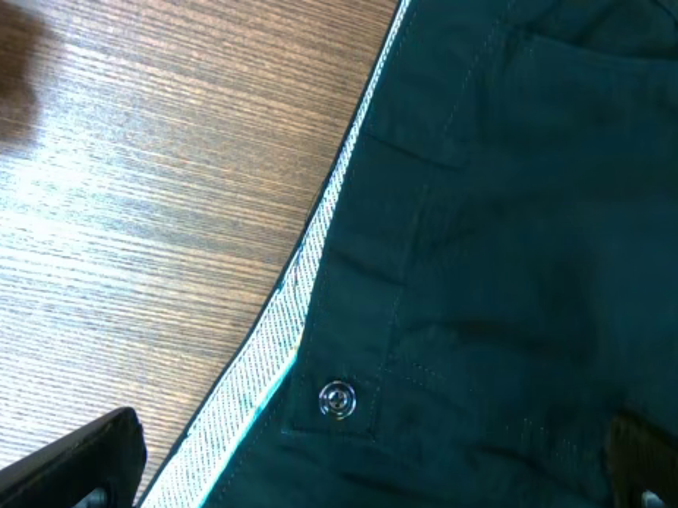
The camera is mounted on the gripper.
The distance from the fingertips to the waistband at (377, 293) is four inches.
